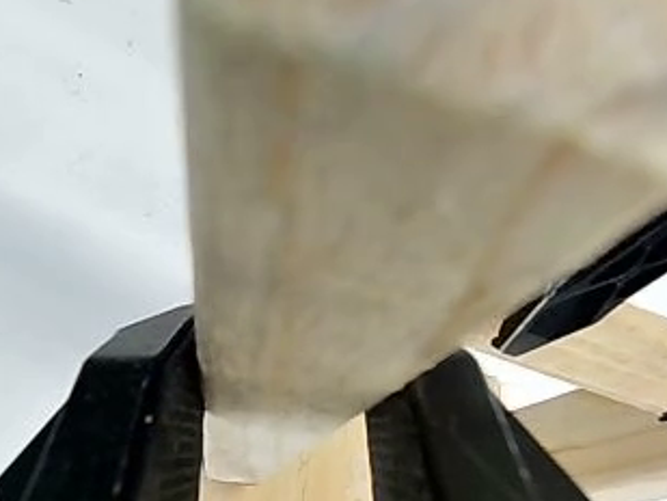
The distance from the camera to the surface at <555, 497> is 6.1 centimeters.
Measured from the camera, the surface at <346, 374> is 7.1 centimeters away.
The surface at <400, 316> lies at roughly 6.2 centimeters from the camera.
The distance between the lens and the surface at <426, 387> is 6.6 centimeters.
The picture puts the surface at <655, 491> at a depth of 18.8 centimeters.
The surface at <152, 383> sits 6.7 centimeters from the camera.
